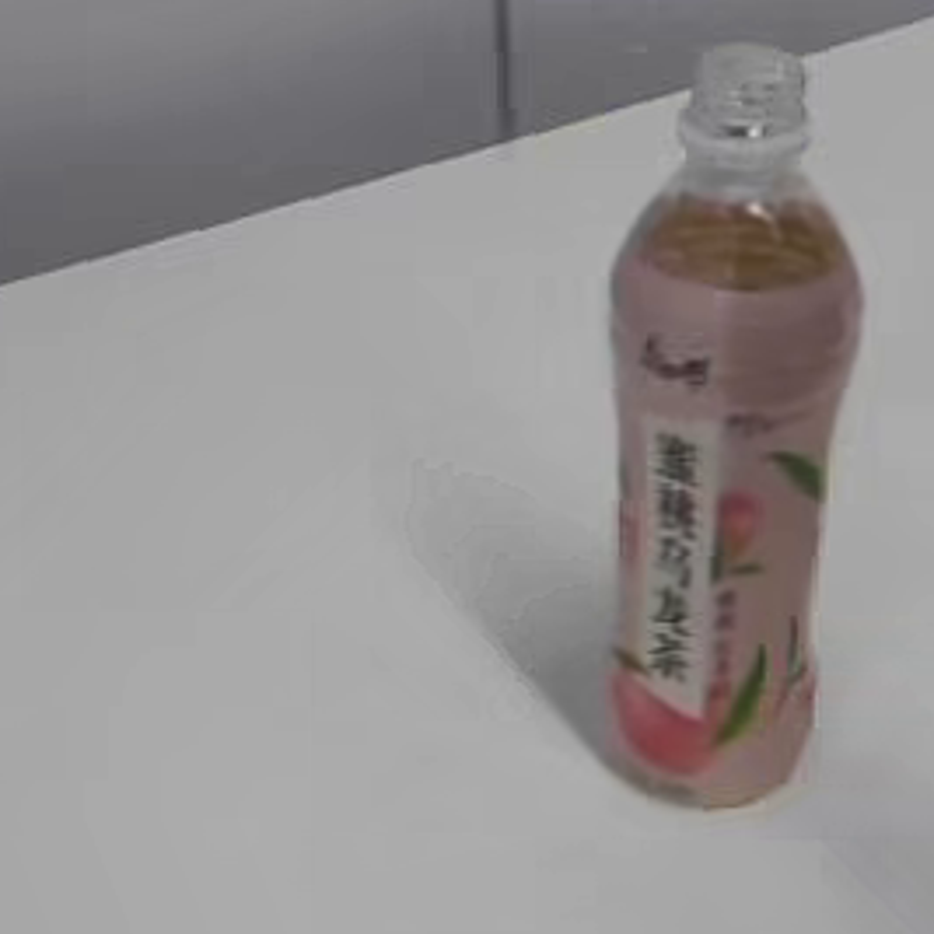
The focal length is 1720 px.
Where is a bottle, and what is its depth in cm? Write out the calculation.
Position in the image: (732, 274)
Edge pixels: (620, 426), (834, 426)
Apparent size = 834 - 620 = 214 px
True size: about 5.2 cm
Depth = focal length * true size / apparent size = 1720 * 5.2 / 214 = 41.8 cm
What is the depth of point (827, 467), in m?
0.435
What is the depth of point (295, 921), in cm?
47.4
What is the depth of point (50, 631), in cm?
56.3
